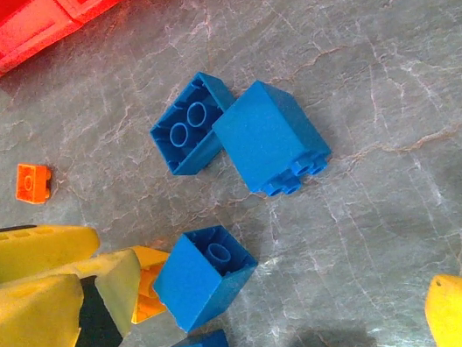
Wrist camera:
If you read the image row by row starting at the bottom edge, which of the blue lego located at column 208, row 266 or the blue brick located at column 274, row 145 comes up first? The blue lego.
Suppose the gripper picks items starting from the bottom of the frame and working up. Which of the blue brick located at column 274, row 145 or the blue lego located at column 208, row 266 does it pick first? The blue lego.
